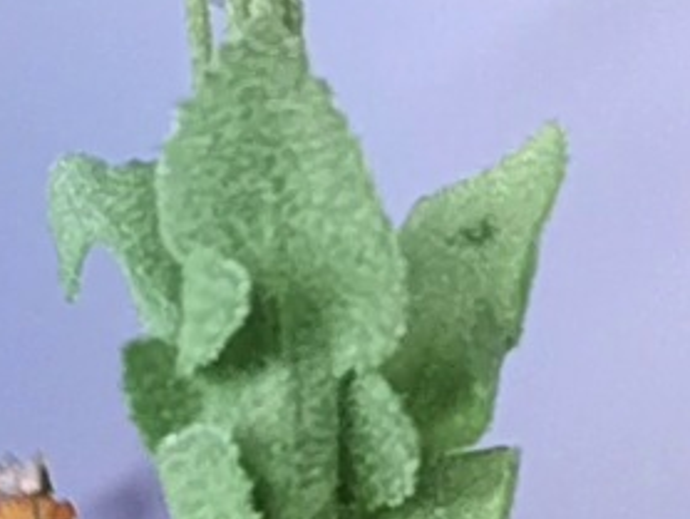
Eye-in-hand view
Of pixel <398, 80> and pixel <306, 276>, the one sitting further away is pixel <398, 80>.
The nearer to the camera, of pixel <172, 43> and pixel <490, 321>, is pixel <490, 321>.
The additional distance from the camera to pixel <78, 463>, beyond pixel <371, 396>, is 56.8 cm.
The z-distance from the camera to pixel <569, 492> is 50.0 cm.
Measured point to point, pixel <569, 492> and pixel <371, 396> are 47.0 cm apart.
